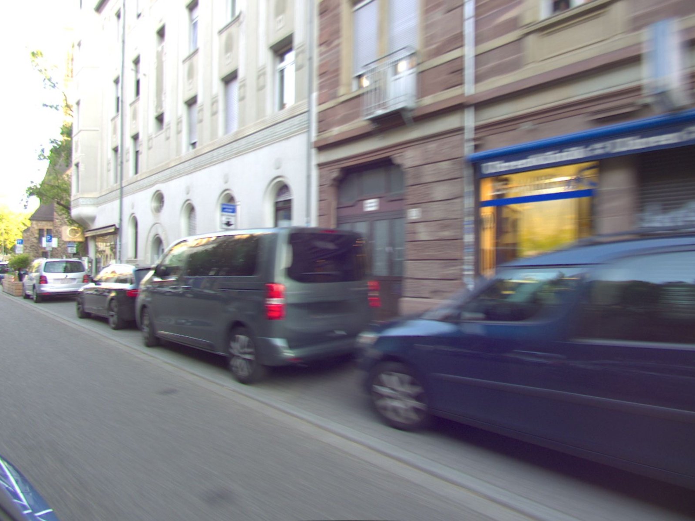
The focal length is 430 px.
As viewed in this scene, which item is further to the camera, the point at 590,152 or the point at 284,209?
the point at 284,209

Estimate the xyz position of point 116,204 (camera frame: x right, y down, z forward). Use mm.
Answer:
(-11905, -2828, 22437)

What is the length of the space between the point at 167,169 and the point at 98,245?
37.5ft

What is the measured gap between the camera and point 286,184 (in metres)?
12.0

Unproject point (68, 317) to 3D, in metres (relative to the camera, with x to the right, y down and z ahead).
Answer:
(-7.54, 1.49, 11.81)

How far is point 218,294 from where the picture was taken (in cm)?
566

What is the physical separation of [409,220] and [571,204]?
9.16ft

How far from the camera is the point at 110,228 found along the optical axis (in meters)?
22.2

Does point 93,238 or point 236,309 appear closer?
point 236,309

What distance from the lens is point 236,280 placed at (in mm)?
5316

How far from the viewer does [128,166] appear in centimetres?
2129

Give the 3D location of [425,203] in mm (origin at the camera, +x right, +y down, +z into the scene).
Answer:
(1457, -1025, 8045)

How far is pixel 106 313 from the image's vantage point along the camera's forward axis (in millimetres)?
11217

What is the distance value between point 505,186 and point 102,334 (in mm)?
8416

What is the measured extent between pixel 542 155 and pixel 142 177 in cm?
1800

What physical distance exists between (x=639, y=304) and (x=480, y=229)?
15.9ft

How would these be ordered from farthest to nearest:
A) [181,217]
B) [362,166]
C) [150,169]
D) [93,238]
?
1. [93,238]
2. [150,169]
3. [181,217]
4. [362,166]

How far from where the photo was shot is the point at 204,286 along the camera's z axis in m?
5.98

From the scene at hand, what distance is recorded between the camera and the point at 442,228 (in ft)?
25.5

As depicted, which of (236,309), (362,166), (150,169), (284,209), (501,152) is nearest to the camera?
(236,309)

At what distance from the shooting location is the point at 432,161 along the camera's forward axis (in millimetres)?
7950

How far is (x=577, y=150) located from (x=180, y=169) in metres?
14.3

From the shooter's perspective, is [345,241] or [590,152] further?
[590,152]
